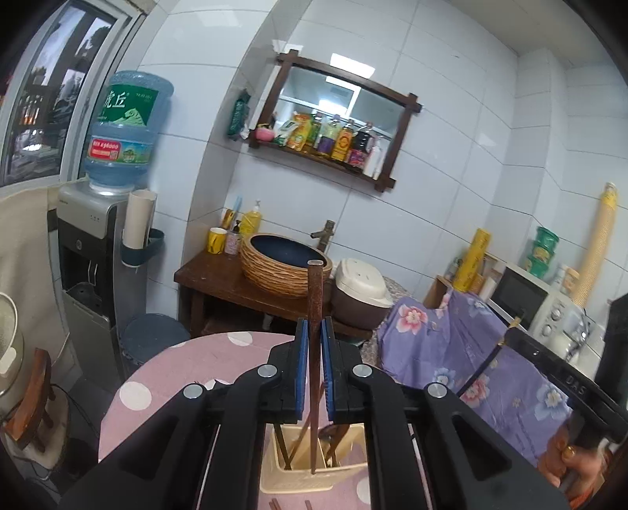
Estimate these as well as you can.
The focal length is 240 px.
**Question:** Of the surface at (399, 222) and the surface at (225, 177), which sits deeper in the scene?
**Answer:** surface at (399, 222)

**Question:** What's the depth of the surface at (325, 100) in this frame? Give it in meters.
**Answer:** 1.010

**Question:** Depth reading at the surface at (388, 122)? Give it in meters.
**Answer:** 1.052

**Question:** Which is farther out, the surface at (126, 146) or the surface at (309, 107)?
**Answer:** surface at (309, 107)

